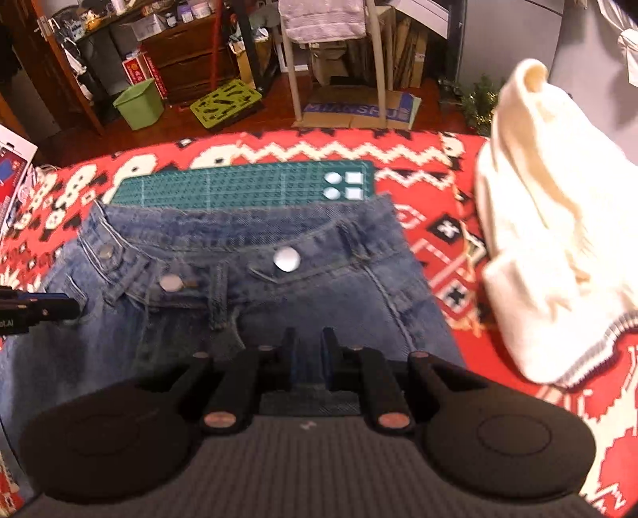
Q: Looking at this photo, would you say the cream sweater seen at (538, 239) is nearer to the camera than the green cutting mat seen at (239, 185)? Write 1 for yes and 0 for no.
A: 1
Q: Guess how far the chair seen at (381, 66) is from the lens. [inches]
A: About 33.2 inches from the camera.
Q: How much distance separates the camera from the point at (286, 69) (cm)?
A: Depth: 148.6 centimeters.
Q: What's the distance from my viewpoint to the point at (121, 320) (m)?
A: It's about 0.197 meters away.
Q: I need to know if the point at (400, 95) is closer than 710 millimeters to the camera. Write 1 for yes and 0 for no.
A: 0
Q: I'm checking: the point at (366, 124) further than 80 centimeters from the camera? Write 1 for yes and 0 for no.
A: 1
